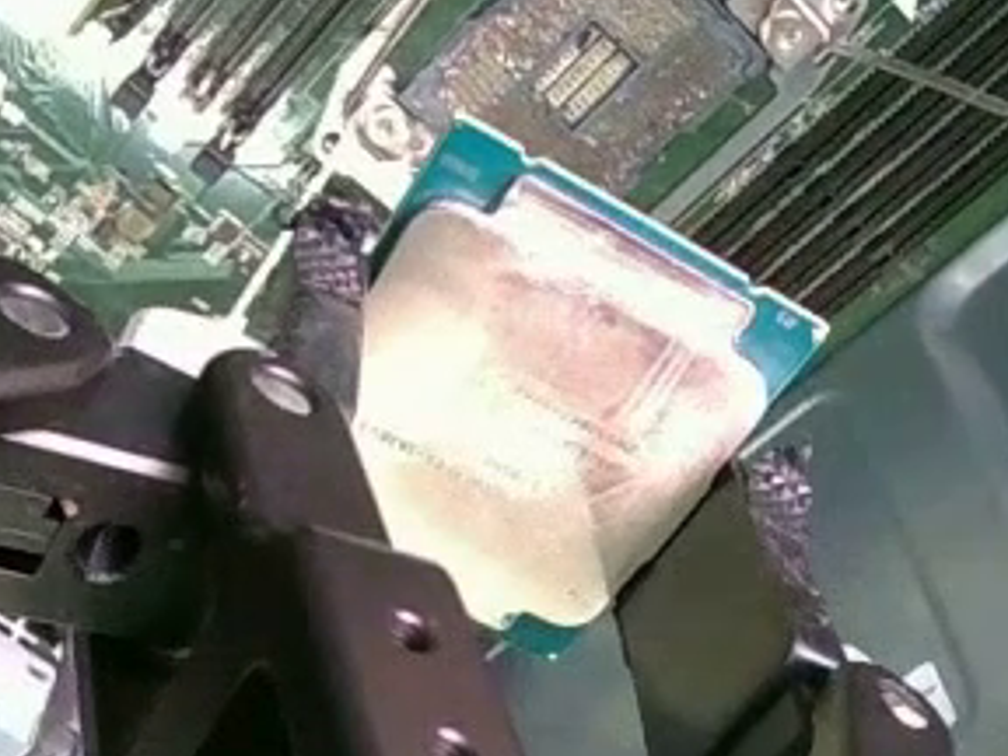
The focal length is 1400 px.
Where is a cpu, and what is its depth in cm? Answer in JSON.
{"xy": [565, 407], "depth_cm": 14.4}
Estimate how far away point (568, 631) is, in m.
0.16
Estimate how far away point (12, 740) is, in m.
0.29
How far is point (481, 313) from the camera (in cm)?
13.8
